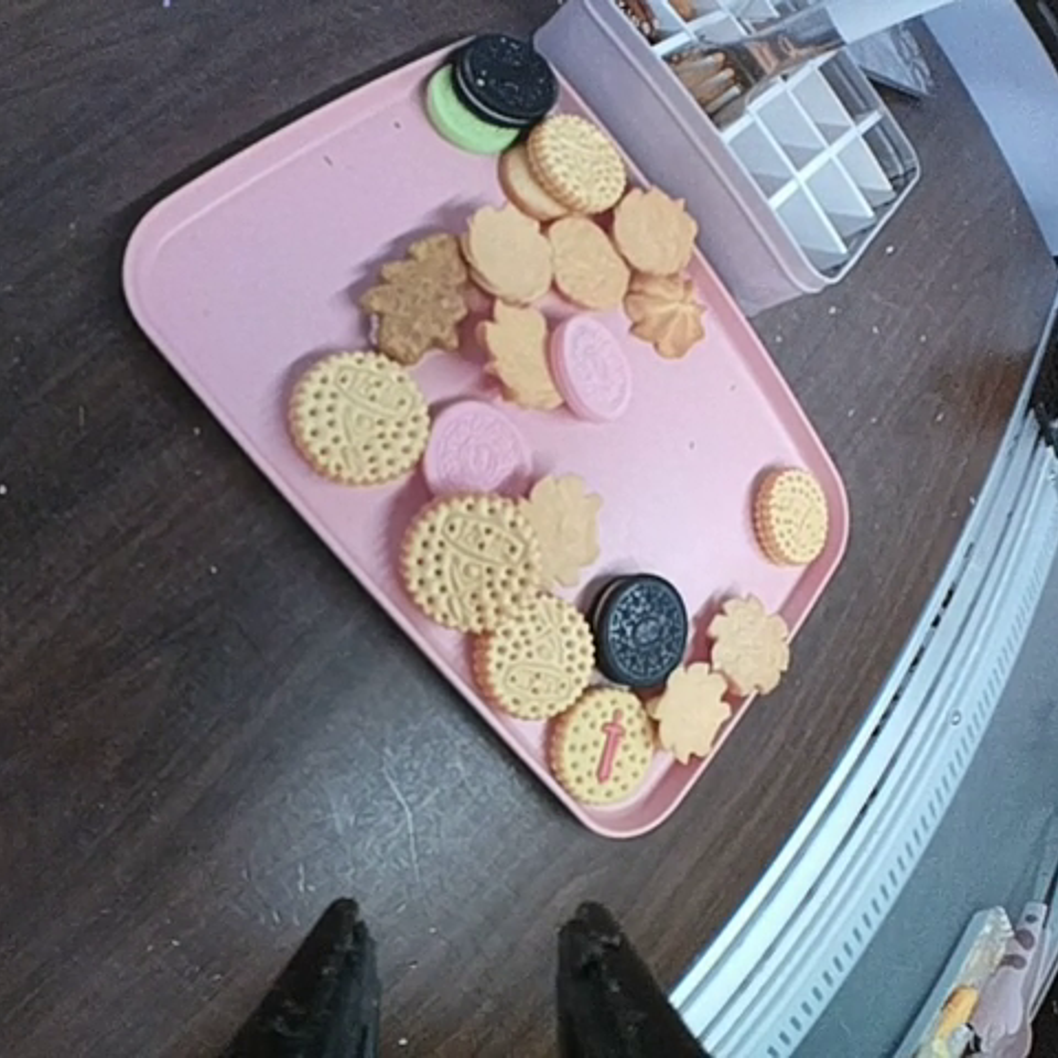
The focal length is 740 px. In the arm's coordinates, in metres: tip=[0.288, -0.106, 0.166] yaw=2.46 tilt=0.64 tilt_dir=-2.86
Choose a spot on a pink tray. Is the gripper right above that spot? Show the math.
Pink tray: at (247, 270)
Where the gripper would land: (278, 746)
Error right in the picture ≈ -0.018 m
Error up in the picture ≈ 0.164 m
Picture right, in the arm's axes = (cos(yaw), sin(yaw)) = (cos(2.46), sin(2.46)) = (-0.777, 0.630)
Picture up, in the arm's axes = (-sin(yaw), cos(yaw)) = (-0.630, -0.777)
Move = error right × picture right + error up × picture up = -0.018 × (-0.777, 0.630) + 0.164 × (-0.630, -0.777) = (-0.089, -0.139) m
New position = tip + move = (0.288, -0.106) + (-0.089, -0.139) = (0.199, -0.245) m
Distance to move = √((-0.089)² + (-0.139)²) = 0.165 m
Lined up (within 0.02 m)? 0.165 ≥ 0.02, so no
